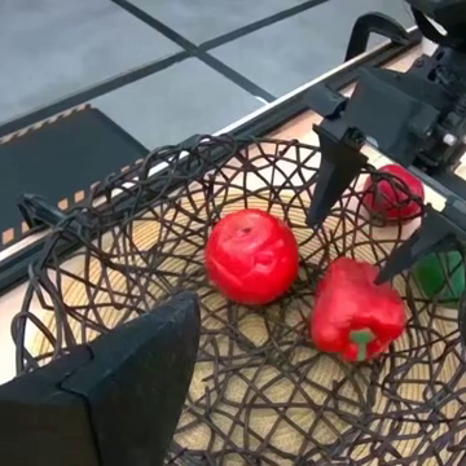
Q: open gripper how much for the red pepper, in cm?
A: approximately 7.3 cm
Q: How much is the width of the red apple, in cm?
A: approximately 7.7 cm
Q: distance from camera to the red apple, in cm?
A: approximately 33.5 cm
